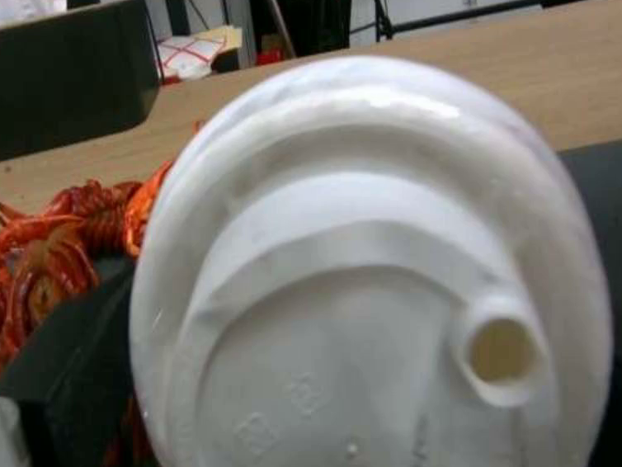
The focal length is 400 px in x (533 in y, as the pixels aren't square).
**Which of the spot at [98, 104] or the spot at [602, 19] is the shorter distance from the camera?**
the spot at [98, 104]

**Which of the spot at [73, 336] or the spot at [160, 4] is the shorter distance from the camera?**
the spot at [73, 336]

**Which of the spot at [2, 459] or the spot at [48, 172] is the shorter distance from the camera?**
the spot at [2, 459]

**How far away does the spot at [597, 105] sit from the point where this was shot? Round it.**
approx. 28 centimetres

**In three-dimensional space, how far apart are the spot at [73, 336] and the spot at [597, 105]? Round it.**
approx. 32 centimetres

**I'm wondering how far the spot at [160, 4] is from the spot at [2, 459]. Round it.**
approx. 106 centimetres

